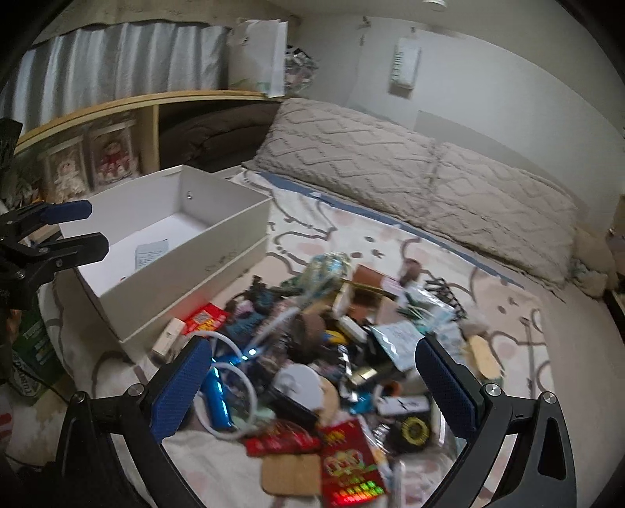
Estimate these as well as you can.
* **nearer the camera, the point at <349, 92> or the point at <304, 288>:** The point at <304, 288>.
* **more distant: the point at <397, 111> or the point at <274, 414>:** The point at <397, 111>.
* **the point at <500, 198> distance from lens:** 63.1 centimetres.
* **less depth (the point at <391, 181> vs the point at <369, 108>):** The point at <391, 181>.
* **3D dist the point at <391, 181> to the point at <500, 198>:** 40.9 centimetres.
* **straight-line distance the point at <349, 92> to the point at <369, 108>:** 15.3 centimetres.
